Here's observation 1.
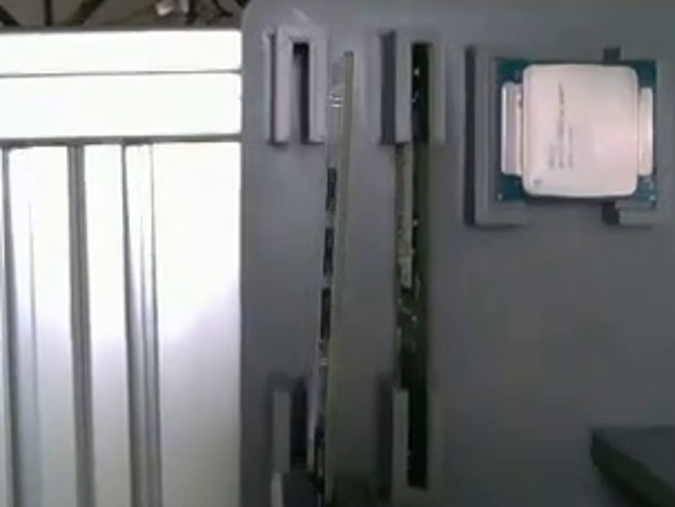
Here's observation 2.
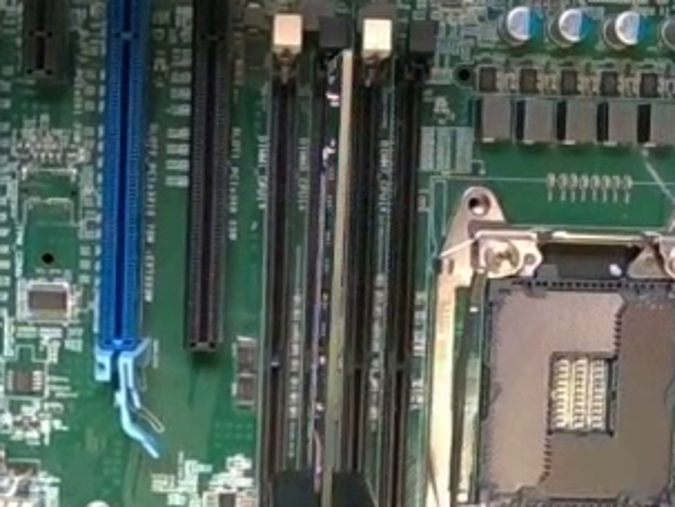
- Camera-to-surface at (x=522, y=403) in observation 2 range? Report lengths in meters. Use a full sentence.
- The picture puts the surface at (x=522, y=403) in observation 2 at a depth of 0.230 m.
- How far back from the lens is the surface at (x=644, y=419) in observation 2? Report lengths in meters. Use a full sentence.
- From where the picture was taken, the surface at (x=644, y=419) in observation 2 is about 0.234 m away.
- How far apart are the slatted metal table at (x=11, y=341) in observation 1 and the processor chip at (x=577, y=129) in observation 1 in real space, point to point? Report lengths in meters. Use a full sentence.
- The distance of the slatted metal table at (x=11, y=341) in observation 1 from the processor chip at (x=577, y=129) in observation 1 is about 0.195 m.
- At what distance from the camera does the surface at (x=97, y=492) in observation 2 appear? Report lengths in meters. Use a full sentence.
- From the lens, the surface at (x=97, y=492) in observation 2 is about 0.223 m away.
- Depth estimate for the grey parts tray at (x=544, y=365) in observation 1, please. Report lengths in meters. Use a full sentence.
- The distance between the lens and the grey parts tray at (x=544, y=365) in observation 1 is 0.302 m.
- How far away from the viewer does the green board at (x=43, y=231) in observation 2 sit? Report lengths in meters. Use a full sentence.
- The depth of the green board at (x=43, y=231) in observation 2 is 0.214 m.
